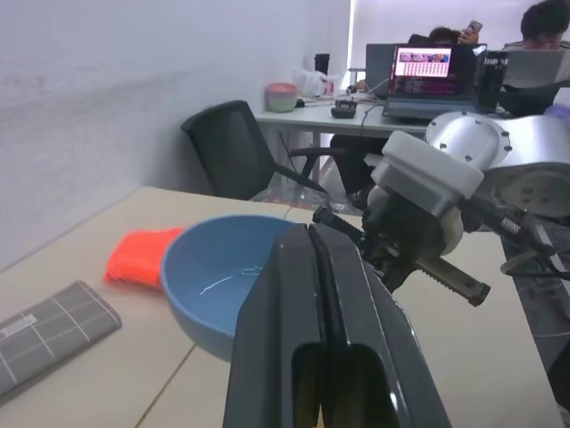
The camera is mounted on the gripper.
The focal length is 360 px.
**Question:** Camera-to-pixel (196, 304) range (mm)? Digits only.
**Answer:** 249

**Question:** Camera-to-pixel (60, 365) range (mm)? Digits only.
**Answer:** 428

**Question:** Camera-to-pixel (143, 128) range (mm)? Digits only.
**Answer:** 871

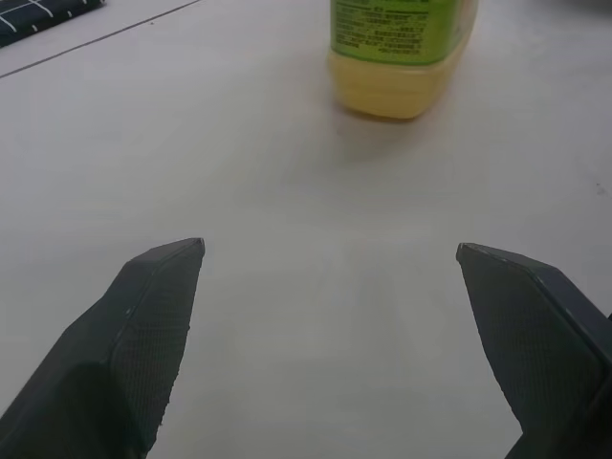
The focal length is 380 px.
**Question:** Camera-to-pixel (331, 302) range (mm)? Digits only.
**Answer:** 147

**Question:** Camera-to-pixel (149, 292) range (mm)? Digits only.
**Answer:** 68

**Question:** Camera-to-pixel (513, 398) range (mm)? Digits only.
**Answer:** 74

